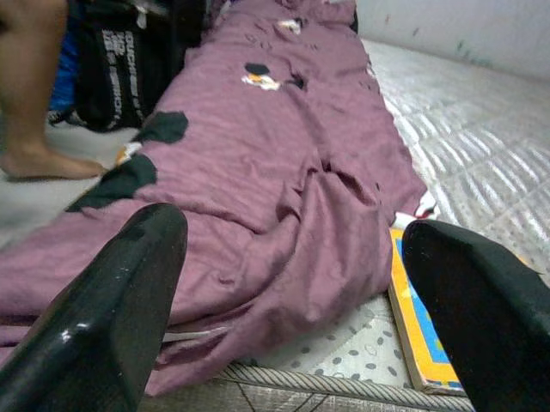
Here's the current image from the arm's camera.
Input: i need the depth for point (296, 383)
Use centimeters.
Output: The depth is 24.7 centimeters.
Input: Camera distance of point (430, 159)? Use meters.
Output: Roughly 0.599 meters from the viewpoint.
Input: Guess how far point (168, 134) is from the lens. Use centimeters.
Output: Roughly 45.3 centimeters from the viewpoint.
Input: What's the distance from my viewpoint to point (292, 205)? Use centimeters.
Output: It's roughly 27.5 centimeters from the lens.
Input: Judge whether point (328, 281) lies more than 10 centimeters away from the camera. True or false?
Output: True
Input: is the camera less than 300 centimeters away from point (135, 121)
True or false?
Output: True
